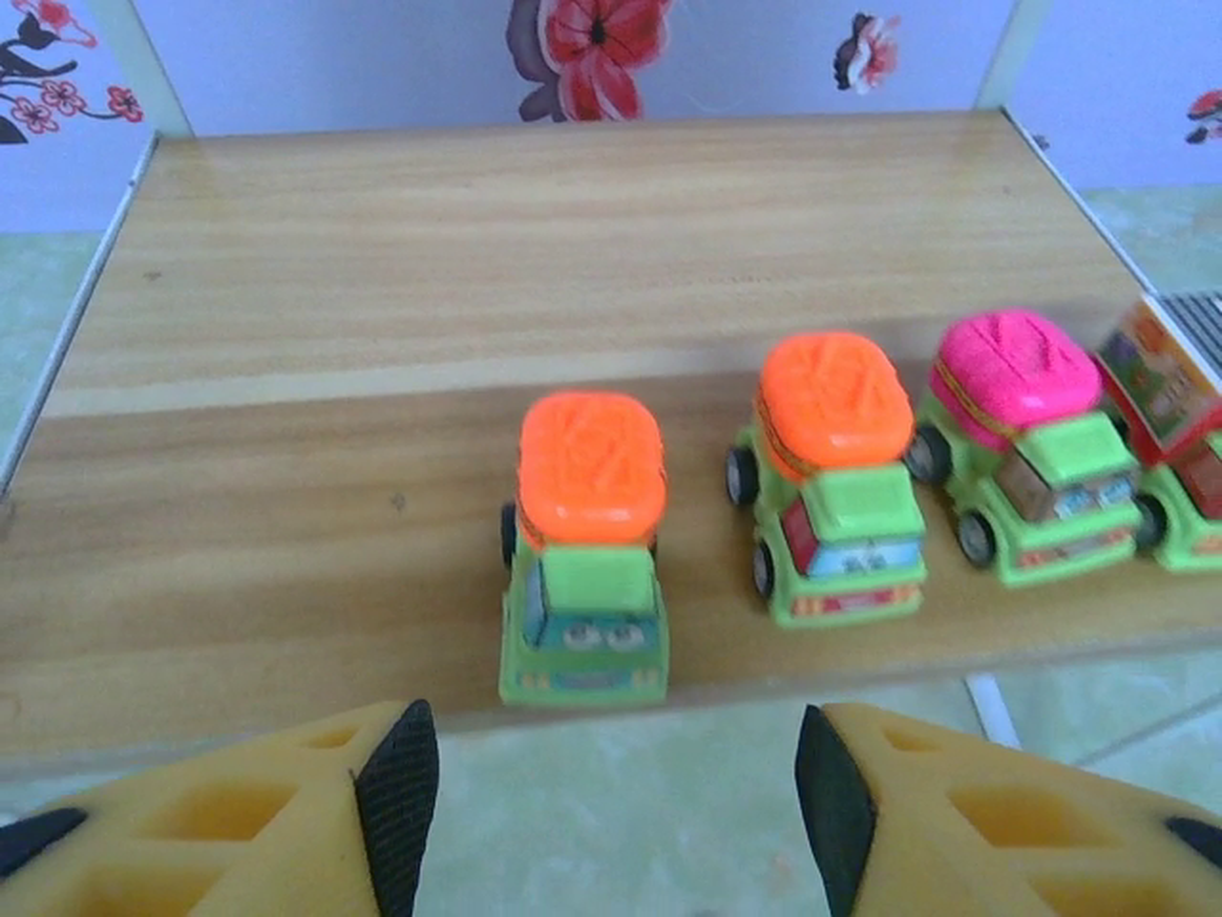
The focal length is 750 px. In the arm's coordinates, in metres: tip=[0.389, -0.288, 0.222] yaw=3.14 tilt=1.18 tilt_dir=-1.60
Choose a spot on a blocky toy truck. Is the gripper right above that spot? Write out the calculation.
Blocky toy truck: at (587, 639)
Spot straight below the gripper: (604, 786)
Offset right in the picture ≈ -0.004 m
Offset up in the picture ≈ 0.017 m
Picture right, in the arm's axes = (cos(yaw), sin(yaw)) = (cos(3.14), sin(3.14)) = (-1.000, 0.002)
Picture up, in the arm's axes = (-sin(yaw), cos(yaw)) = (-0.002, -1.000)
Move = offset right · picture right + offset up · picture up = -0.004 · (-1.000, 0.002) + 0.017 · (-0.002, -1.000) = (0.004, -0.017) m
Goal = tip + move = (0.389, -0.288) + (0.004, -0.017) = (0.393, -0.305) m
Distance to move = √(0.004² + (-0.017)²) = 0.017 m
Lined up (within 0.02 m)? 0.017 < 0.02, so yes
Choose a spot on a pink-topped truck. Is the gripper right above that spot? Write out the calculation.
Pink-topped truck: at (1033, 467)
Spot straight below the gripper: (604, 786)
Offset right in the picture ≈ 0.078 m
Offset up in the picture ≈ 0.051 m
Picture right, in the arm's axes = (cos(yaw), sin(yaw)) = (cos(3.14), sin(3.14)) = (-1.000, 0.002)
Picture up, in the arm's axes = (-sin(yaw), cos(yaw)) = (-0.002, -1.000)
Move = offset right · picture right + offset up · picture up = 0.078 · (-1.000, 0.002) + 0.051 · (-0.002, -1.000) = (-0.078, -0.051) m
Goal = tip + move = (0.389, -0.288) + (-0.078, -0.051) = (0.311, -0.339) m
Distance to move = √((-0.078)² + (-0.051)²) = 0.093 m
Lined up (within 0.02 m)? 0.093 ≥ 0.02, so no
